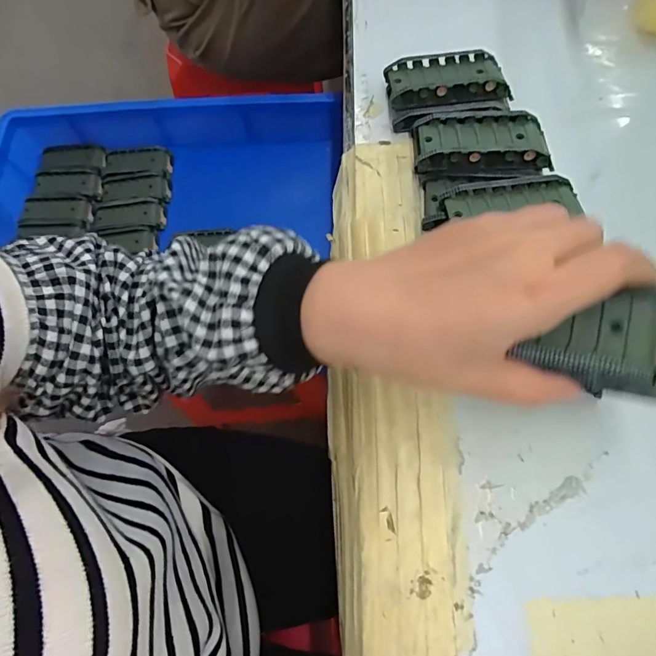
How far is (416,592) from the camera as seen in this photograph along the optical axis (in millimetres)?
238

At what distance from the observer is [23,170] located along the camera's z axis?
0.622m

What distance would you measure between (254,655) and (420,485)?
0.227 meters

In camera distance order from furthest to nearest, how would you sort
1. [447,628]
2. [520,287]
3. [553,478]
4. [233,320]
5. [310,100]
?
[310,100] → [553,478] → [447,628] → [233,320] → [520,287]

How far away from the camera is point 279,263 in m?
0.218

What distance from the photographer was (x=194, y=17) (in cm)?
67.8

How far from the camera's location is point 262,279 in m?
0.211

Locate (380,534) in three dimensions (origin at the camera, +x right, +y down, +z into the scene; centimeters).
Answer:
(3.0, 11.8, 24.8)

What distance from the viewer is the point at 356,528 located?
0.824 ft

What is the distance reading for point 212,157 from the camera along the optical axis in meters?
0.661

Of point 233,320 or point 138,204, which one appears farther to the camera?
point 138,204

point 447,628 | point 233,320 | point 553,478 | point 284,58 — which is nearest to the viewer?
point 233,320

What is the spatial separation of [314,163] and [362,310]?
54.9 cm

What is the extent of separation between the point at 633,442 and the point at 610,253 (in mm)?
145

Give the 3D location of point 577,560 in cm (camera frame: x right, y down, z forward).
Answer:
(13.9, 12.9, 24.1)

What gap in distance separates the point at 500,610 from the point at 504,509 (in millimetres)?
51

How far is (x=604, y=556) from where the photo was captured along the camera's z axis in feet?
0.793

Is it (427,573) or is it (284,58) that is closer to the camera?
(427,573)

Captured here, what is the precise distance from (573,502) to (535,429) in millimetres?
45

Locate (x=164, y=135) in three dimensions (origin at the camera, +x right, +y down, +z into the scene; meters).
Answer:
(-0.240, -0.282, 0.635)

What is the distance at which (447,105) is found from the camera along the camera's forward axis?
344 millimetres

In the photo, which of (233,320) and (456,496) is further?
(456,496)

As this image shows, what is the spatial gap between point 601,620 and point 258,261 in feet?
0.856
